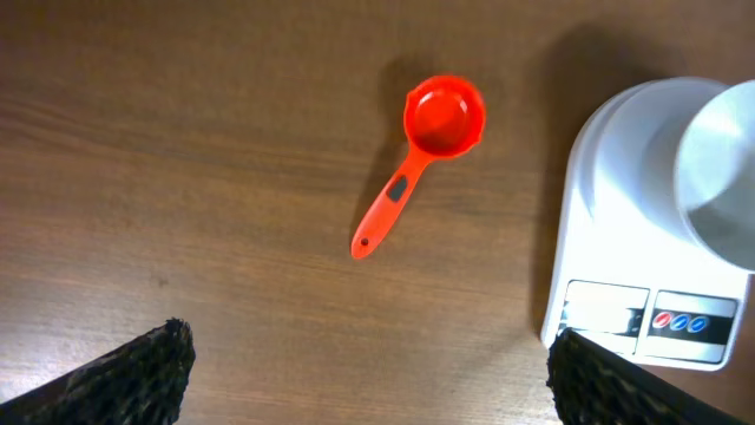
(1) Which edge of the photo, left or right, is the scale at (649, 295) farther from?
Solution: left
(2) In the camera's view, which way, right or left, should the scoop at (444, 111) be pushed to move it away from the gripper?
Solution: right
